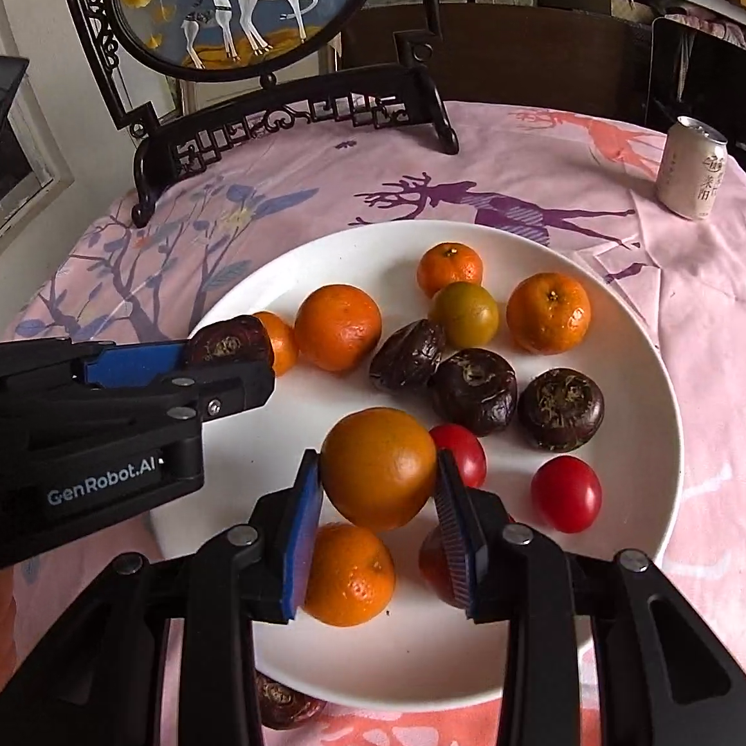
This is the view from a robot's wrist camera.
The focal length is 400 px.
The width of the orange @ (377, 462) is three centimetres.
Depth-wise, of the orange @ (377, 462) and the red tomato @ (566, 487), the nearer is the orange.
